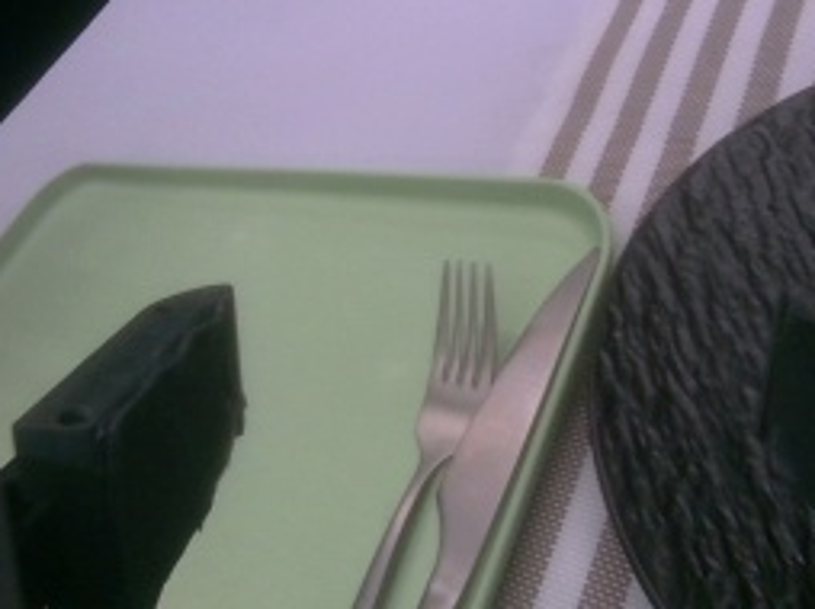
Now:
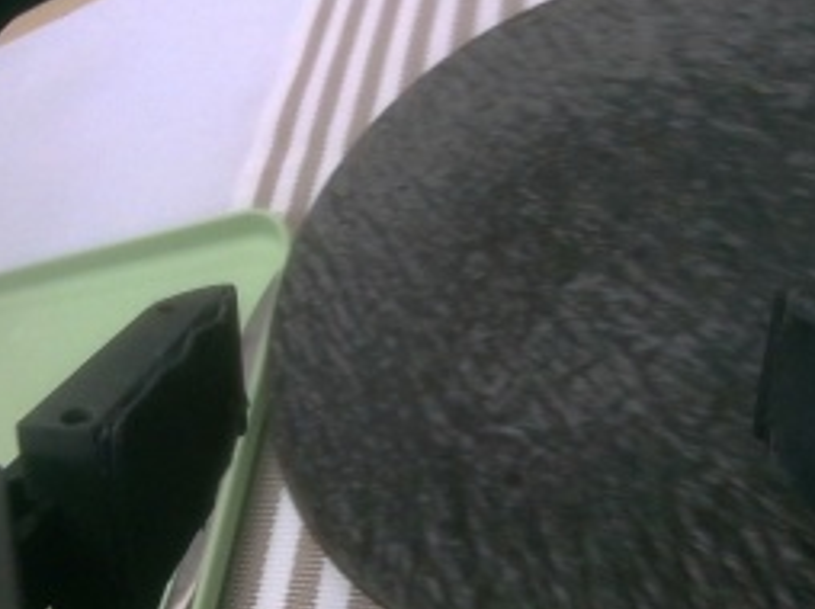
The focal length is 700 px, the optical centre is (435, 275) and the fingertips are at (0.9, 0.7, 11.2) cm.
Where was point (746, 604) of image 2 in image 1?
out of view
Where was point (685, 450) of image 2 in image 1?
out of view
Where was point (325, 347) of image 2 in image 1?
[665, 377]
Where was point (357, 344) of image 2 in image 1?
[705, 384]
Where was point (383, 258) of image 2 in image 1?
[742, 286]
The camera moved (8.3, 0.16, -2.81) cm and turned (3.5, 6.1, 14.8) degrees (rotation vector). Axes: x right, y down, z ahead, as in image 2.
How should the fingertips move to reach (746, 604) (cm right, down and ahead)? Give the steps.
Match in image 1: out of view, so can't triangulate
Depth by eye ≈ 13.0 cm
Right of the camera = (x − centre x) × depth ÷ focal length = (746 − 435) × 13.0 ÷ 700 = 5.8 cm
Down from the camera = (y − centre y) × depth ÷ focal length = (604 − 275) × 13.0 ÷ 700 = 6.1 cm
Offset = (right, down, depth) − fingertips = (5.8, 6.1, 13.0) − (0.9, 0.7, 11.2) = (4.9, 5.4, 1.8) cm
Is that point where the fingertips would close? no
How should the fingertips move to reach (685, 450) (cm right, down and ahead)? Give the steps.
Match in image 1: out of view, so can't triangulate
Depth by eye ≈ 15.8 cm
Right of the camera = (x − centre x) × depth ÷ focal length = (685 − 435) × 15.8 ÷ 700 = 5.6 cm
Down from the camera = (y − centre y) × depth ÷ focal length = (450 − 275) × 15.8 ÷ 700 = 4.0 cm
Offset = (right, down, depth) − fingertips = (5.6, 4.0, 15.8) − (0.9, 0.7, 11.2) = (4.7, 3.3, 4.6) cm
Is that point where the fingertips would close? no
